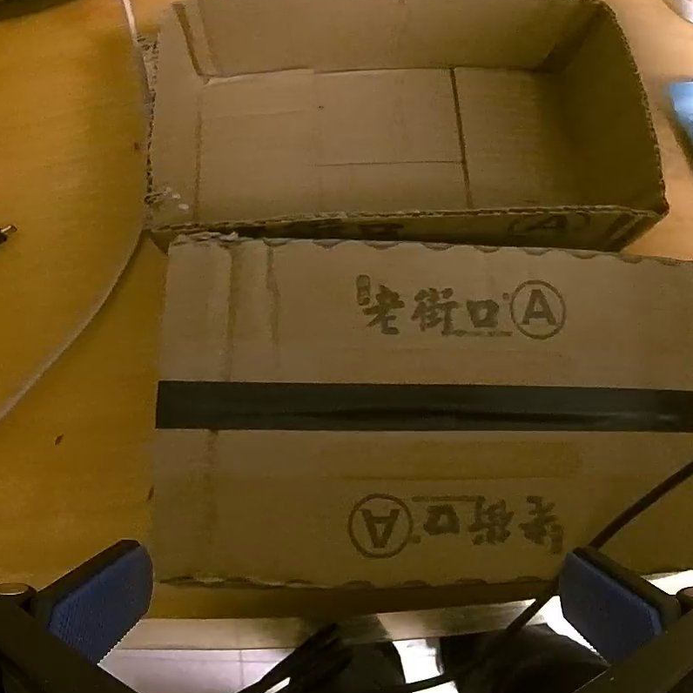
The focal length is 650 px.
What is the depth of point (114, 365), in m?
0.316
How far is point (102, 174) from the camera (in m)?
0.329
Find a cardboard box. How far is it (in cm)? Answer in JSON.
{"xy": [370, 413], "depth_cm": 23.3}
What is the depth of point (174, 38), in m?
0.278
